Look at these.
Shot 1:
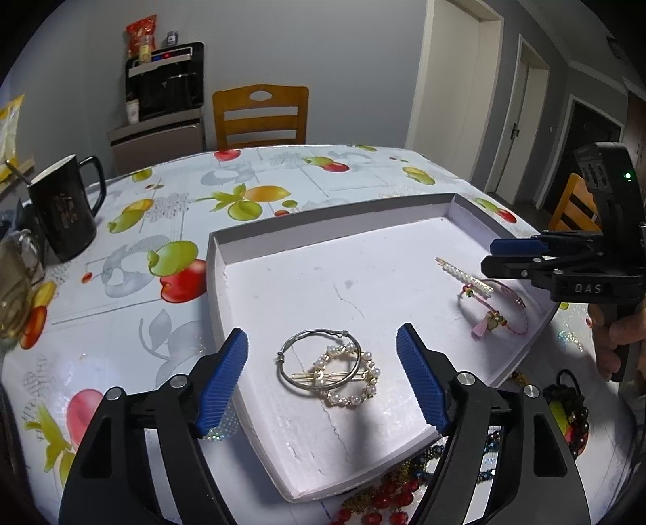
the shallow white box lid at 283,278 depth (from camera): 199 millimetres
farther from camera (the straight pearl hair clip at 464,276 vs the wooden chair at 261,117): the wooden chair
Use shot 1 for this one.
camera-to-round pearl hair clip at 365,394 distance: 131 millimetres
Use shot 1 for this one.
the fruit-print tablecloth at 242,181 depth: 340 millimetres
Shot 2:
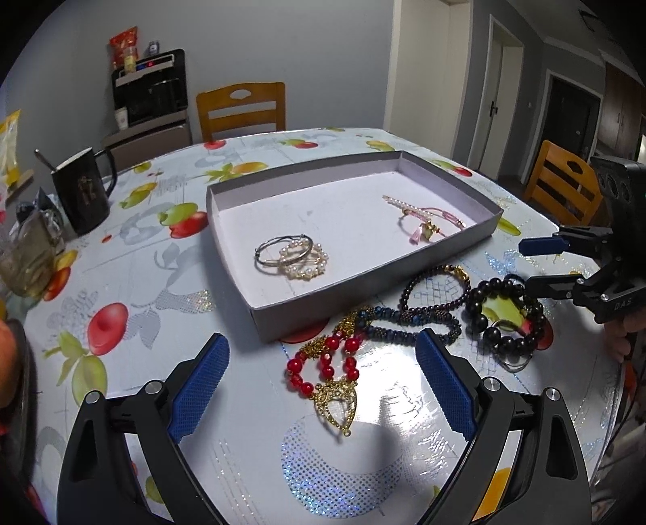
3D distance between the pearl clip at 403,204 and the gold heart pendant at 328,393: 230 millimetres
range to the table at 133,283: 185 millimetres
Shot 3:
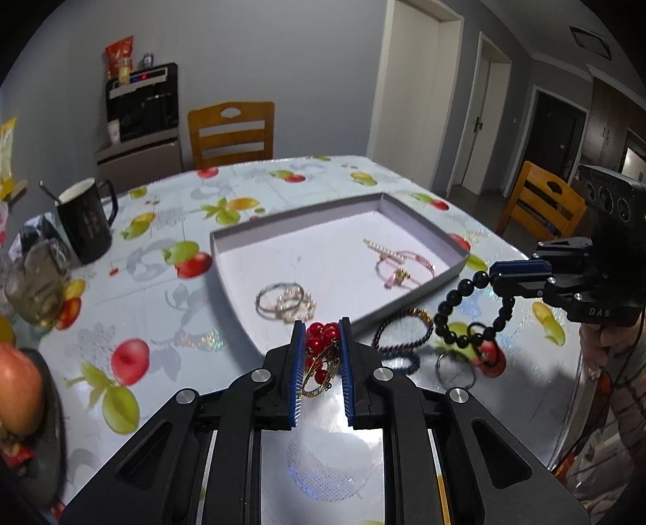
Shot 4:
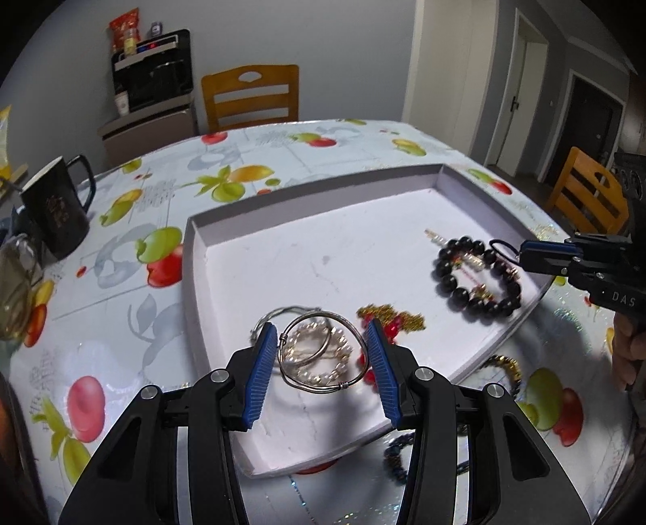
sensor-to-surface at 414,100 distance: 1351 millimetres
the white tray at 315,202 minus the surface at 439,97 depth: -1194 millimetres
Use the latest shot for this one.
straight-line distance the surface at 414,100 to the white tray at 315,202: 1686 millimetres
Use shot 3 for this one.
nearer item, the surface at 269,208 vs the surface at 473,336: the surface at 473,336
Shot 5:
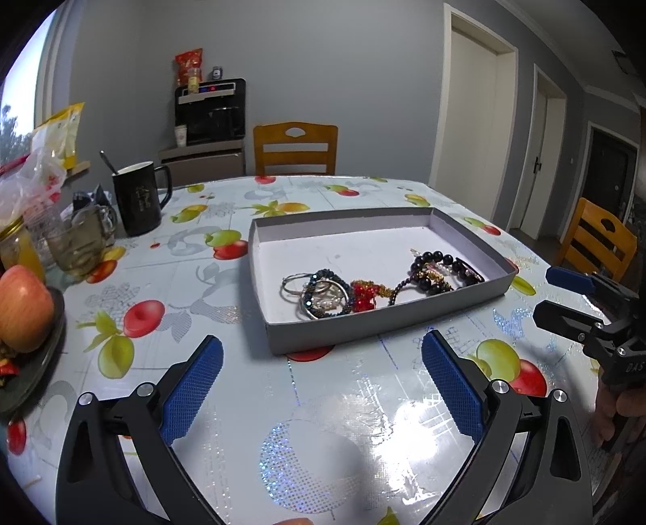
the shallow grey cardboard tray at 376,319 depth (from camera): 188 millimetres
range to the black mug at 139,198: 315 millimetres
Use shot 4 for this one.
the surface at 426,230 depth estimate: 230 millimetres
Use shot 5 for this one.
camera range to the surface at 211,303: 227 millimetres
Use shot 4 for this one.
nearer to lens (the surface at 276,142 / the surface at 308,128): the surface at 276,142
